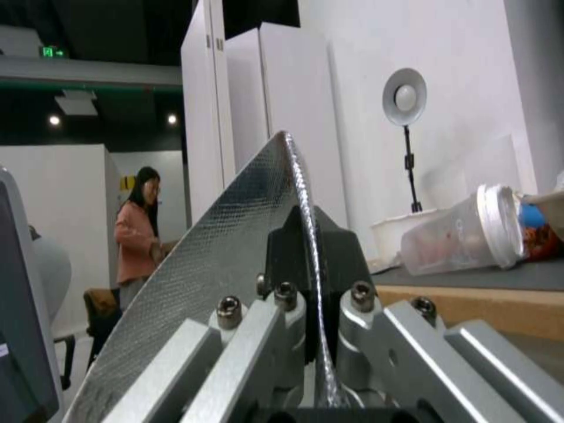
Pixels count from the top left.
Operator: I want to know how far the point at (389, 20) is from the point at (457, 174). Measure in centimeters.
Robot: 60 cm
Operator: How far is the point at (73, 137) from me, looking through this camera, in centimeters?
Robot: 515 cm
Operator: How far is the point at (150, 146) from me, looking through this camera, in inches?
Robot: 223 in
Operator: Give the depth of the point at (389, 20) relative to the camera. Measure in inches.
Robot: 49 in
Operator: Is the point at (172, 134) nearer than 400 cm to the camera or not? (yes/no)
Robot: No
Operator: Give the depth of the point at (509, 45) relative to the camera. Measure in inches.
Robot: 32 in
